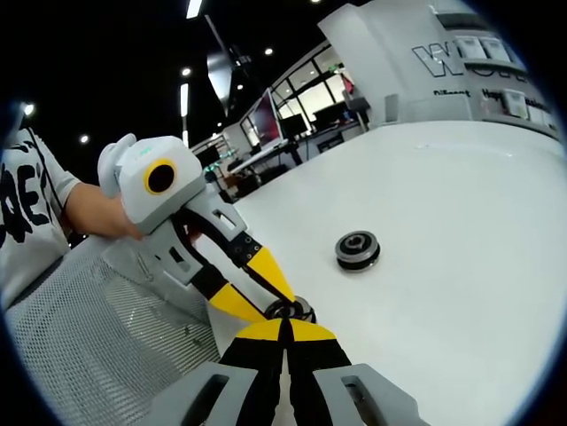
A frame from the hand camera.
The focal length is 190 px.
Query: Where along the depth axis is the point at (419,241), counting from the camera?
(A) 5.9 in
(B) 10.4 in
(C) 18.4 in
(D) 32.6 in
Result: A
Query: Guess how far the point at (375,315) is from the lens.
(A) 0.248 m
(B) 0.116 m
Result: B
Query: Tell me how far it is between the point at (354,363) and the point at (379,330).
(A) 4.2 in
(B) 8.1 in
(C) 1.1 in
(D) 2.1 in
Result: C
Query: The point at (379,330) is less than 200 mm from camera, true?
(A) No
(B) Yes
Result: B
